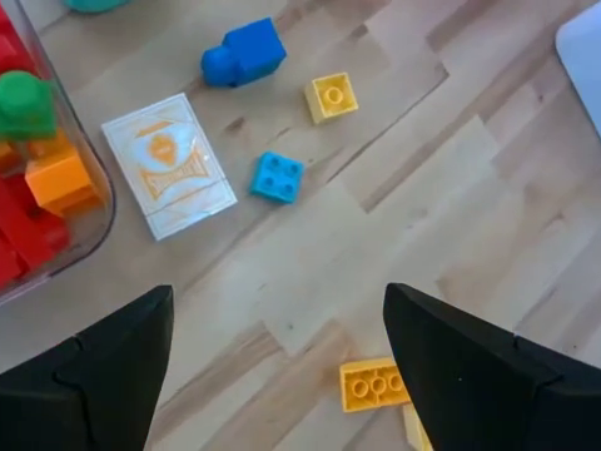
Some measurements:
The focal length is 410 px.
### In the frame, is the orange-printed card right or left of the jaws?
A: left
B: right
A

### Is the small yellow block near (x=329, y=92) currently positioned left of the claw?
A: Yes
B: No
B

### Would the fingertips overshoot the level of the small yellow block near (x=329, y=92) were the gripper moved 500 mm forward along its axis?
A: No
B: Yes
B

